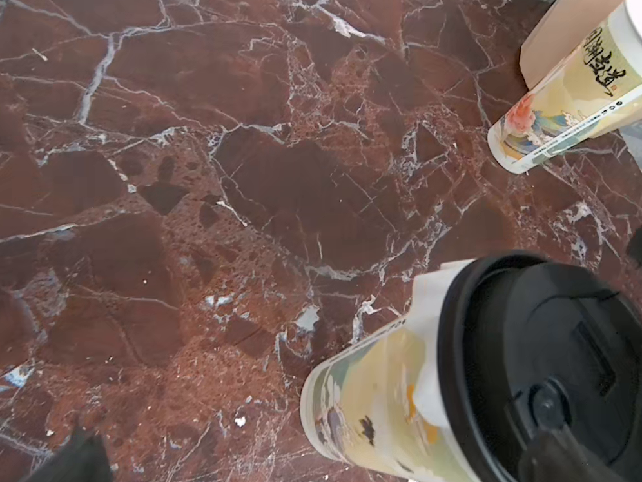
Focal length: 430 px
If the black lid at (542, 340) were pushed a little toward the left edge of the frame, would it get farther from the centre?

No

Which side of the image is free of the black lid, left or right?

Left

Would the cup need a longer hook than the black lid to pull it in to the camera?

Yes

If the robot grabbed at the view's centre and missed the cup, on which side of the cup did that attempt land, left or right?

Left

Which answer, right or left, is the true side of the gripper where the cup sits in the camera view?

Right

